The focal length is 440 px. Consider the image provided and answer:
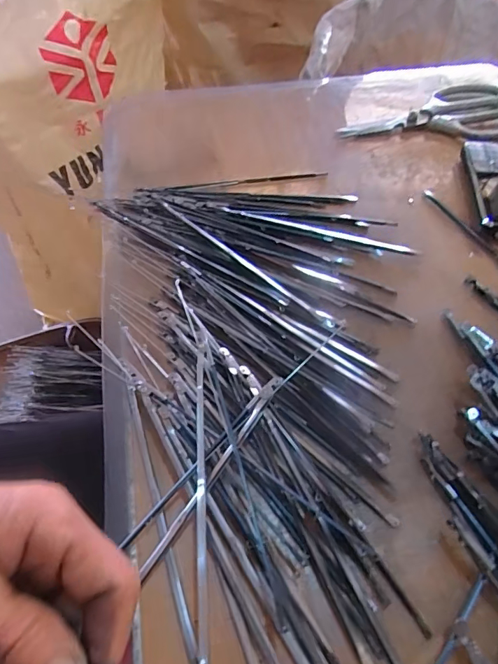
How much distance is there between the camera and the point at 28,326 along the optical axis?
111.2cm

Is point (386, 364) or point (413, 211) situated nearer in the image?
point (386, 364)

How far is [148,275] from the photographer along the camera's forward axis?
13.45 inches

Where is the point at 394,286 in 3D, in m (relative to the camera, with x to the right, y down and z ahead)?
(0.112, -0.034, 0.349)

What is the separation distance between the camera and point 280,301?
0.331 meters

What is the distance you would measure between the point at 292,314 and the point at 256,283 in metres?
0.038

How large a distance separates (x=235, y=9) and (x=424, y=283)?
676 mm

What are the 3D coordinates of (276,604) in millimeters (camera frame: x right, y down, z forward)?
(14, 139, 214)

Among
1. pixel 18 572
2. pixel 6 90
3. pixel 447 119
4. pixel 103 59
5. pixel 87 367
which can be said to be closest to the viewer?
pixel 18 572

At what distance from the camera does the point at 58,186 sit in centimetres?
71.7

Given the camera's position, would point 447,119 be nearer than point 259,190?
No

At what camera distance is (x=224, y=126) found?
0.490 m

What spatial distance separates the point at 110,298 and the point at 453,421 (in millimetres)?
253

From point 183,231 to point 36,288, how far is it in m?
0.777

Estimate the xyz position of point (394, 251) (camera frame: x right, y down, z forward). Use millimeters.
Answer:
(118, -64, 369)

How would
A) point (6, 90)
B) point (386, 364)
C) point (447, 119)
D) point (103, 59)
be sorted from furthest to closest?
point (103, 59), point (6, 90), point (447, 119), point (386, 364)

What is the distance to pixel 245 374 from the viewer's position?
10.93 inches

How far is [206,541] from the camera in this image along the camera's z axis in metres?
0.224

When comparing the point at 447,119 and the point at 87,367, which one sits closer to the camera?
the point at 447,119

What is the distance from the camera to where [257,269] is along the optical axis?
1.135ft

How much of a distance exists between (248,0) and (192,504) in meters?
0.829

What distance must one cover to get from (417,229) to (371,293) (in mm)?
91

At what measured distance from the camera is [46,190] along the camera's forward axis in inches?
28.29
